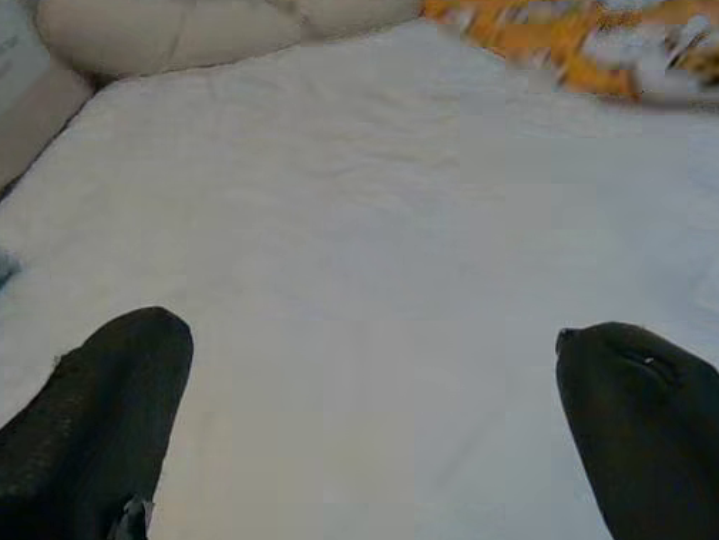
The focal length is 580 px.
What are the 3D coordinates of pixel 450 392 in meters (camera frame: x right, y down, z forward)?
(0.054, 0.072, 0.341)

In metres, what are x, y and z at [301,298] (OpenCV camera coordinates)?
(-0.044, 0.022, 0.440)

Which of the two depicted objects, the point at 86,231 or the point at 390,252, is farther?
the point at 86,231

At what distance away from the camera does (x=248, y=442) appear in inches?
12.92

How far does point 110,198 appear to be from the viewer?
655 millimetres

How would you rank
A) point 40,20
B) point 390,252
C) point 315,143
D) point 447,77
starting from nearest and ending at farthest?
1. point 390,252
2. point 315,143
3. point 447,77
4. point 40,20

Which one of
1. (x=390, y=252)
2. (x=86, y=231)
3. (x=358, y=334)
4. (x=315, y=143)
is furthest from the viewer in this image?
(x=315, y=143)

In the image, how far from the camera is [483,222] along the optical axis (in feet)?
1.64

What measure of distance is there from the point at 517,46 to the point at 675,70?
1.012 ft

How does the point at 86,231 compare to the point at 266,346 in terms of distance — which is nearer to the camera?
the point at 266,346

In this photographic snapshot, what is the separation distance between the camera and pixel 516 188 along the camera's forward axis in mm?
543

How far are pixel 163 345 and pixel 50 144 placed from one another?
2.990 feet

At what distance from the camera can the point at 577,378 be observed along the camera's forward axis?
0.10 m

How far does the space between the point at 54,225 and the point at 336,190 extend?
0.31 metres

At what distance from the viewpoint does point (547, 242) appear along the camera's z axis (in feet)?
1.51

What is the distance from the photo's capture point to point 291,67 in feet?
3.35

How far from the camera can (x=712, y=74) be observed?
2.003 ft

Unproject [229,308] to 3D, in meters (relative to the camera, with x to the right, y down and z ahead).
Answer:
(-0.100, 0.030, 0.441)

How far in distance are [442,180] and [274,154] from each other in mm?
225

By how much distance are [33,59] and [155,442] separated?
1.04 meters

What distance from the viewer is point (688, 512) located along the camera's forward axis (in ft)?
0.23

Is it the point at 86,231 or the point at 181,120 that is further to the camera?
the point at 181,120

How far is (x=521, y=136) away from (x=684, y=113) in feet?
0.54
